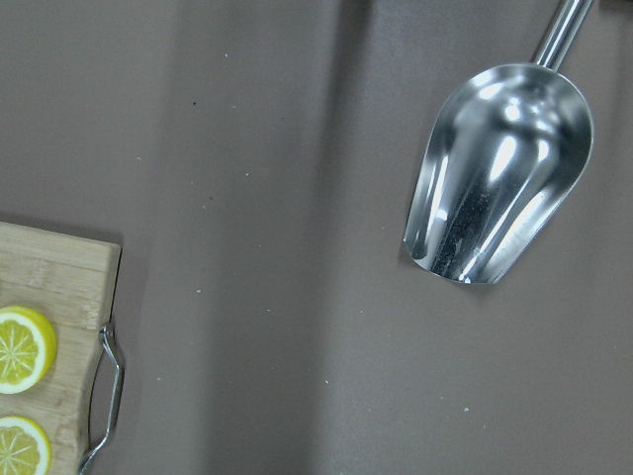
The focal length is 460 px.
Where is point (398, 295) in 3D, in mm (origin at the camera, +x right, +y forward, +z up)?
(59, 336, -44)

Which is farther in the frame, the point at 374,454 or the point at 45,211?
the point at 45,211

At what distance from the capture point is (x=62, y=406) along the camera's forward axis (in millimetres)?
341

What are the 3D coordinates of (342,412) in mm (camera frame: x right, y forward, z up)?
(19, 340, -131)

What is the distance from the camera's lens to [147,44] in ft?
1.15

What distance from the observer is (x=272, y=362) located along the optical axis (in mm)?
344

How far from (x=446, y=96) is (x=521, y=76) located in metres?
0.05

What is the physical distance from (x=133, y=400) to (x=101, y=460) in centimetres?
5.5

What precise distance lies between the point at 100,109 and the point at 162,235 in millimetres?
110

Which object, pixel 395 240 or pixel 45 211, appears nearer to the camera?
pixel 395 240

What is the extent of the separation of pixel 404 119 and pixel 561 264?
0.15 metres

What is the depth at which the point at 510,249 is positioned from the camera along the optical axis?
0.31 metres

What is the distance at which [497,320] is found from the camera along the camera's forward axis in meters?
0.33

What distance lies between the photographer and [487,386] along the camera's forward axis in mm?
330

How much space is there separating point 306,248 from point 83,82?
0.22 metres

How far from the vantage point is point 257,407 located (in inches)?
13.61

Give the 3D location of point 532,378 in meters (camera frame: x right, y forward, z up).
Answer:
(0.154, 0.327, -0.102)

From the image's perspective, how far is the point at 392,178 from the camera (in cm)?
33.6

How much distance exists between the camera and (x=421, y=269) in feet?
1.10

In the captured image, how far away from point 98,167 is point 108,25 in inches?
4.37
